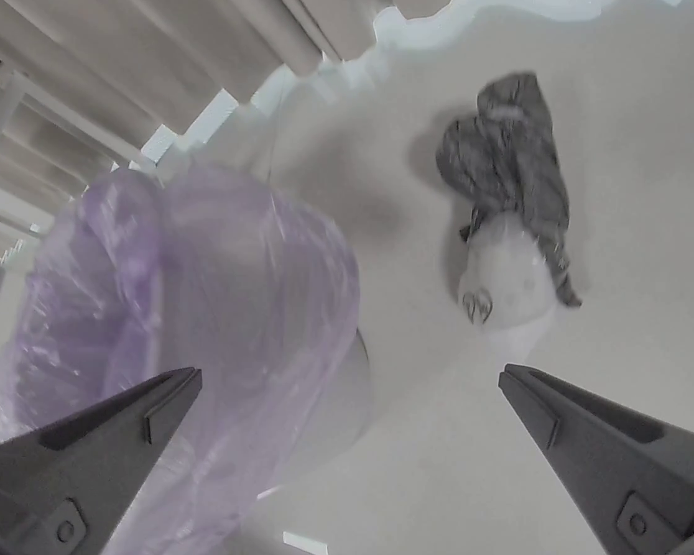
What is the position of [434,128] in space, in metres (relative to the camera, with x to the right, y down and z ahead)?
(0.107, -0.175, 0.351)

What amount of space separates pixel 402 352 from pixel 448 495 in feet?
0.442

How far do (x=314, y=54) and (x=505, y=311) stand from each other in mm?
450

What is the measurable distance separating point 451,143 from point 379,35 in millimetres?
379

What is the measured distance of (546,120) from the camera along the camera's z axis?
0.654ft

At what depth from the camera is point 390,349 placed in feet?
1.025

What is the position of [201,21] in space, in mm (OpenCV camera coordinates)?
(-232, -388, 373)

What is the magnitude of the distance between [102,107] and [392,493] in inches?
35.03

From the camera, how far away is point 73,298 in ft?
0.668

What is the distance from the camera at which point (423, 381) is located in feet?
0.949

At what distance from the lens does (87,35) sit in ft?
1.179

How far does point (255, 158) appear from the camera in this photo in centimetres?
49.6

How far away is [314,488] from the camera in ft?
1.007

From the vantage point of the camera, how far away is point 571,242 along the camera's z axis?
0.828ft

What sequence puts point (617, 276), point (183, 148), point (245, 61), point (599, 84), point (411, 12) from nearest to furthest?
point (617, 276)
point (599, 84)
point (411, 12)
point (245, 61)
point (183, 148)

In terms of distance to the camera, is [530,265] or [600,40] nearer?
[530,265]

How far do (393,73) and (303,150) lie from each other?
0.587 ft

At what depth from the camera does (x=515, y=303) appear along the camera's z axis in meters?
0.198

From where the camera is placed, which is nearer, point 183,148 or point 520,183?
point 520,183

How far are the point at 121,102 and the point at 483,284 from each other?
836mm

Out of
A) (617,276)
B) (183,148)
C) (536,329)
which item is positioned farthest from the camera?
(183,148)

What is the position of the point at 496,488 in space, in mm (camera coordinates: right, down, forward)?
(120, 178, 234)
